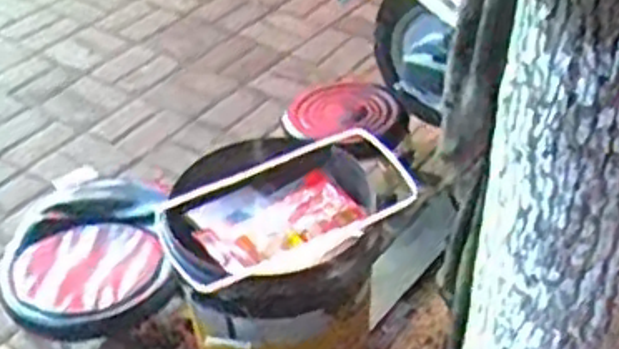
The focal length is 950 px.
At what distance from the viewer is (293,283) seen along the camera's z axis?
147.7cm

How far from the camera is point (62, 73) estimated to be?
2.807 metres

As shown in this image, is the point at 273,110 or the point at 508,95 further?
the point at 273,110

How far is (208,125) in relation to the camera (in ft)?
8.394

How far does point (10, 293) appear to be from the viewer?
180.5cm

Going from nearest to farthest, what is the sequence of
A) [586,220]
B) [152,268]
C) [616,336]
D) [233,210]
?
1. [586,220]
2. [616,336]
3. [233,210]
4. [152,268]

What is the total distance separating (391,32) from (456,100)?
3.450 ft

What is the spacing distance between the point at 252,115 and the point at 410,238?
0.670 m

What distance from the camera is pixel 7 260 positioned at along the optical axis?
1.866m

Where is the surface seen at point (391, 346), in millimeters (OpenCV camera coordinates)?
(166, 348, 1894)

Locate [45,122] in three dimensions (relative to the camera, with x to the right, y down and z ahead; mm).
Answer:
(-667, -132, 2440)

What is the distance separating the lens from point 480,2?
1.118 meters

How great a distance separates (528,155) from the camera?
3.416 ft

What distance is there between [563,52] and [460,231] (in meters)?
0.449

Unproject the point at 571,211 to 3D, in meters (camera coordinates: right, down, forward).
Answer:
(0.286, 0.041, 1.021)

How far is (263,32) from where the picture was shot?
2851mm

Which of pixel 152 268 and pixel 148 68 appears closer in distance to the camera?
pixel 152 268

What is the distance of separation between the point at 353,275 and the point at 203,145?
1.129 meters

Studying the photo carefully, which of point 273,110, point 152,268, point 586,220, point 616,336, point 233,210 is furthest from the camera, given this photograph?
point 273,110

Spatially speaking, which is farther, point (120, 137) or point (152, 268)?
point (120, 137)

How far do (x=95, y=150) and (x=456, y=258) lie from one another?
1385mm

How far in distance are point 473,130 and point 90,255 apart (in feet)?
3.026

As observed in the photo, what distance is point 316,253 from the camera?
155.9 centimetres
